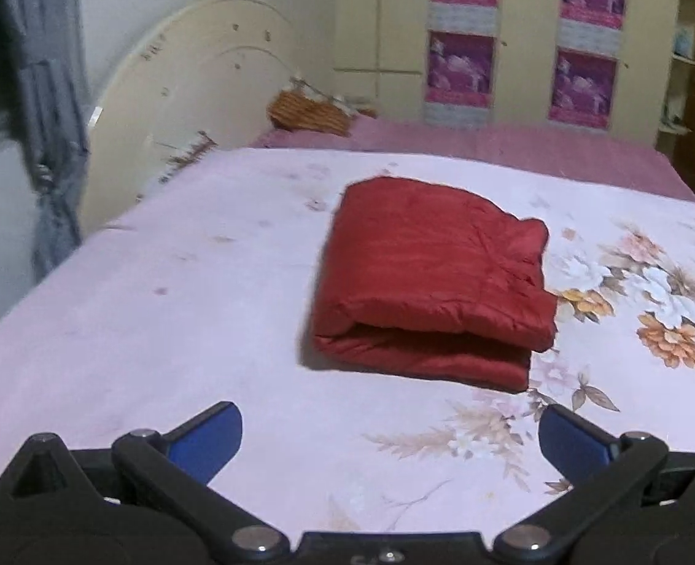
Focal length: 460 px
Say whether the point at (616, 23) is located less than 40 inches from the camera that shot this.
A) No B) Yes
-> A
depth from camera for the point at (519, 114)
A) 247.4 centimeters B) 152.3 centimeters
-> A
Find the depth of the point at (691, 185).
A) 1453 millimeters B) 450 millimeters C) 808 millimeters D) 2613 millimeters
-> D
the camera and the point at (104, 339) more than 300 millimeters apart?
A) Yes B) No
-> A
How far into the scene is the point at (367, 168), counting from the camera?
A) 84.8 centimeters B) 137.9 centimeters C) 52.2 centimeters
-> A
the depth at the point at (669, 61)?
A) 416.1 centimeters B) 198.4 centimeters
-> B
